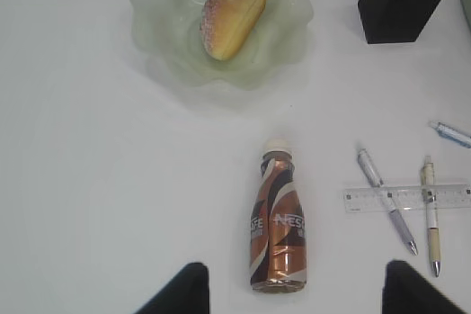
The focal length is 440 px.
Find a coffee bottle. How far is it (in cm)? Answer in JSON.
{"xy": [279, 232], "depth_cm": 43.3}
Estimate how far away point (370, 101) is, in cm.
57.5
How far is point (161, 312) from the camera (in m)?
0.090
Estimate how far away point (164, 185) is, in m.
0.492
